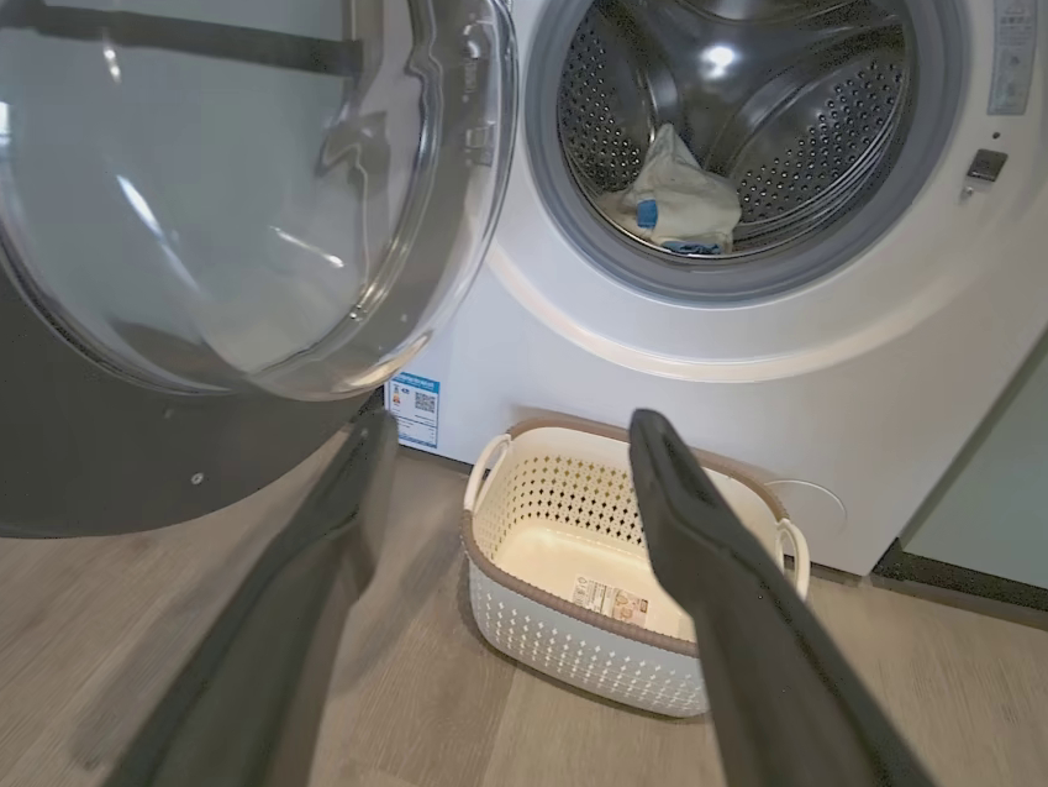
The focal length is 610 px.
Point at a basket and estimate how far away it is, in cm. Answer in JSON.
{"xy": [574, 609], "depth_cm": 46.8}
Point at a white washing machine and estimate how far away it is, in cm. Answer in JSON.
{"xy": [926, 69], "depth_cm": 42.5}
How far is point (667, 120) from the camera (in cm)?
74.0
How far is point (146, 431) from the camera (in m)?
0.312
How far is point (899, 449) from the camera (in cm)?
58.0
